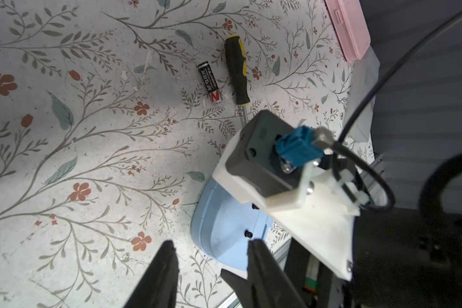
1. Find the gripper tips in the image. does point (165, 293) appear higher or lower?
Lower
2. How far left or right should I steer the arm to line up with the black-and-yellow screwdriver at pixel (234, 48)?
3.1 centimeters to the right
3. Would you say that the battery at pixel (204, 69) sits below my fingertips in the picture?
No
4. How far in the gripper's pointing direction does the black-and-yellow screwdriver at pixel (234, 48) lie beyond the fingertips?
About 21.1 centimeters
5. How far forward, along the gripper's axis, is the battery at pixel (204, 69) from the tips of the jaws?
About 18.7 centimeters
